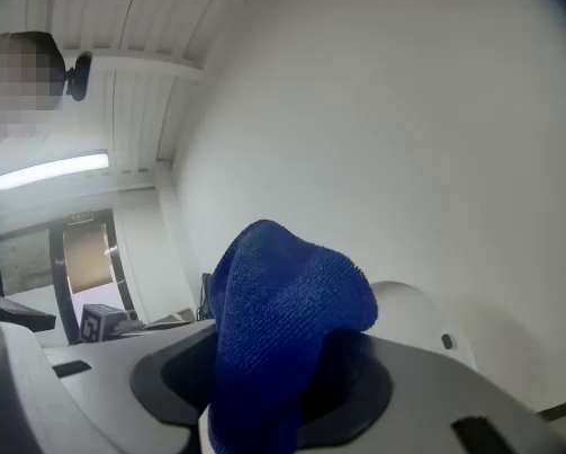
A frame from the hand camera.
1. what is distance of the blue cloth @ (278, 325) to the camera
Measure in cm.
Roughly 6.4 centimeters from the viewpoint.
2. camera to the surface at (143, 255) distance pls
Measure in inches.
About 62.3 inches from the camera.
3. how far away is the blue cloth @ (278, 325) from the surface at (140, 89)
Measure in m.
Straight line: 1.653 meters.
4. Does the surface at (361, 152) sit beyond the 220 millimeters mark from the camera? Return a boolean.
true
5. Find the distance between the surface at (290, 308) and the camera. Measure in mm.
Looks like 67 millimeters.
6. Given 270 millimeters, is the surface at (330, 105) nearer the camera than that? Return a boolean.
false
